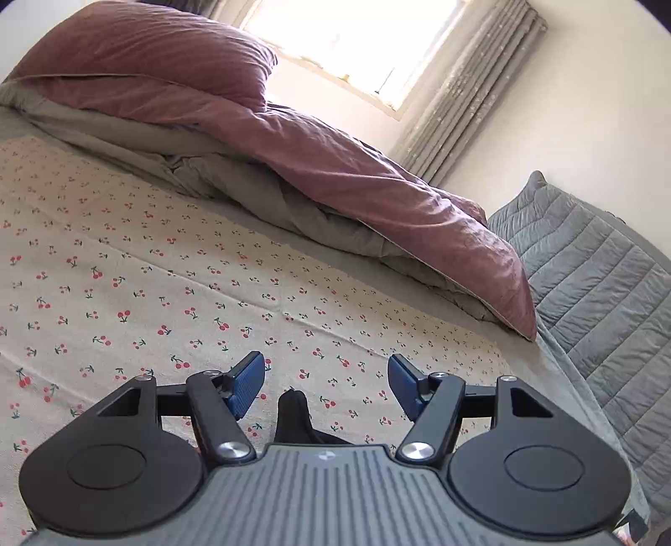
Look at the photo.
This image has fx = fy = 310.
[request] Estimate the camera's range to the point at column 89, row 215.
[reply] 0.324 m.
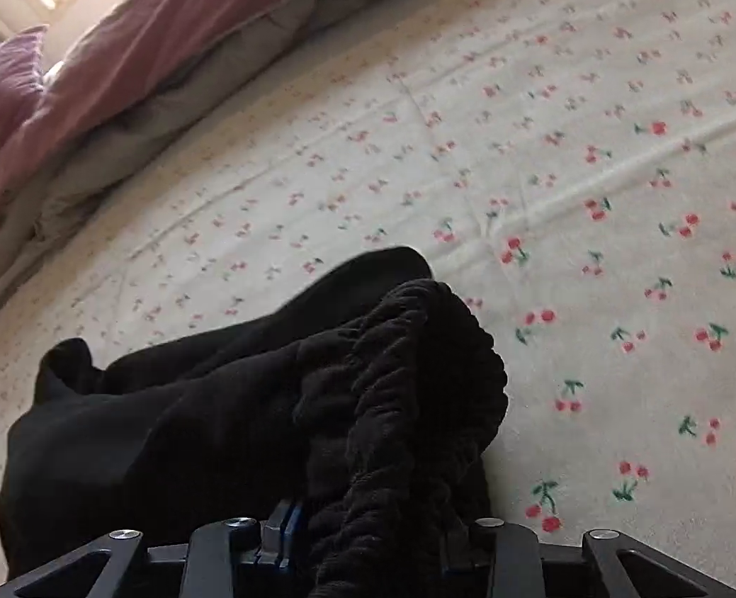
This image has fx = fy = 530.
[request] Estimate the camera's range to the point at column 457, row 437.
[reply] 0.122 m.
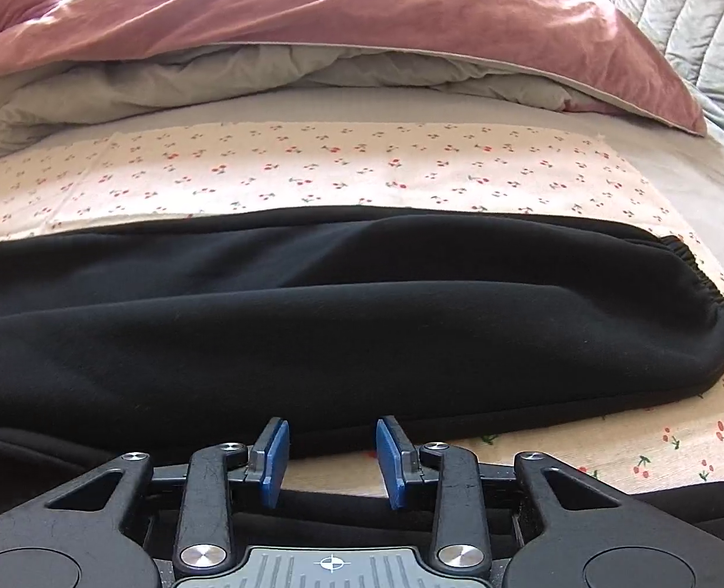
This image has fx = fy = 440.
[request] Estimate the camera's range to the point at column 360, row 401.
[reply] 0.179 m.
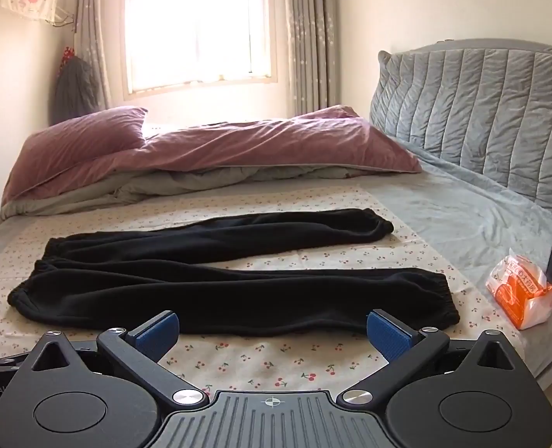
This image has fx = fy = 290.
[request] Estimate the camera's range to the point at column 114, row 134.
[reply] 0.908 m.
